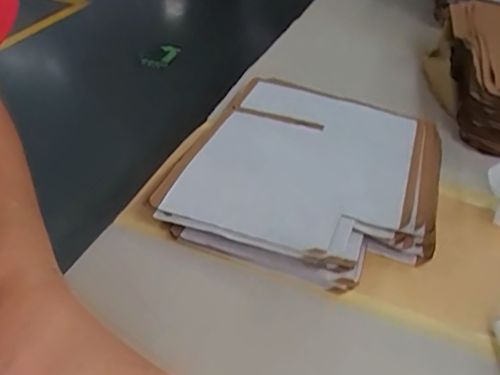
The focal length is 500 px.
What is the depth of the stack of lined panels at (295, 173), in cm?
45.6
